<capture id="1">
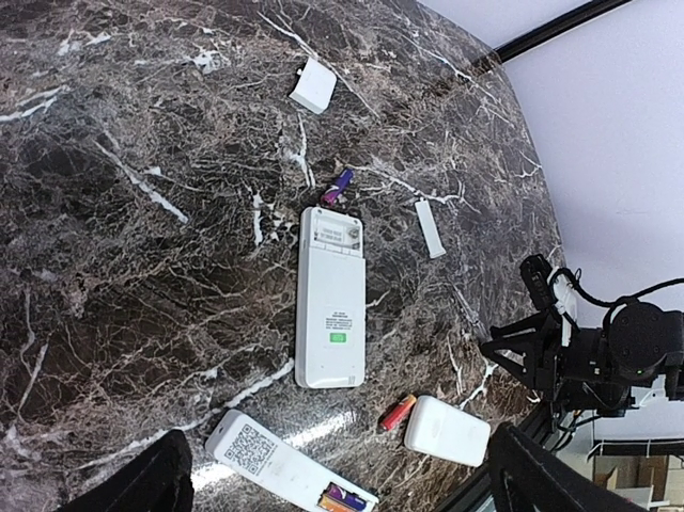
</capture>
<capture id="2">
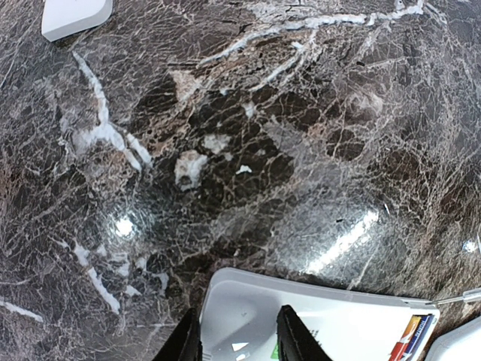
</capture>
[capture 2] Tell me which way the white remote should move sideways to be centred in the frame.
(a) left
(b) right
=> b
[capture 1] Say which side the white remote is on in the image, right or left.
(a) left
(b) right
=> a
